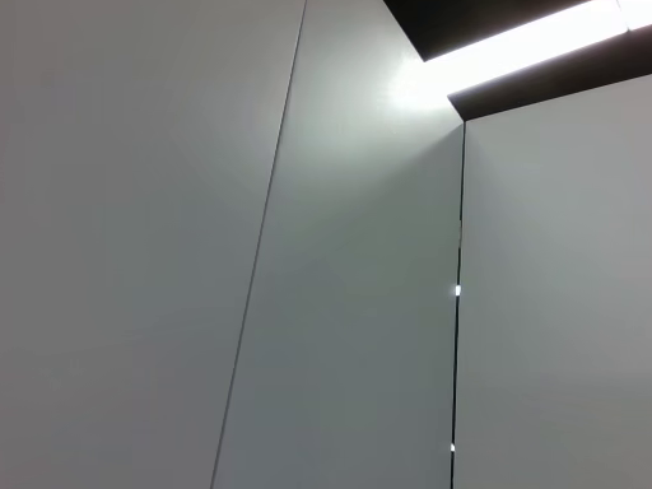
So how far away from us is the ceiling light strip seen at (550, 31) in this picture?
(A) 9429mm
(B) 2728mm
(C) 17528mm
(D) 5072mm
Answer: (B) 2728mm
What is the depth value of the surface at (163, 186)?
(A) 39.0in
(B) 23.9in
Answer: (B) 23.9in
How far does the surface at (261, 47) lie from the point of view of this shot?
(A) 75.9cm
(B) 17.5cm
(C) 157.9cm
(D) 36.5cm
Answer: (A) 75.9cm
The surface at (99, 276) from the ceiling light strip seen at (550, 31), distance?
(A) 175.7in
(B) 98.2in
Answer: (B) 98.2in
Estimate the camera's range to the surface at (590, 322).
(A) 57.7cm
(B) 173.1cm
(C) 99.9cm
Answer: (C) 99.9cm
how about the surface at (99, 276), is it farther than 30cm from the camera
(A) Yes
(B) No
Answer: (A) Yes
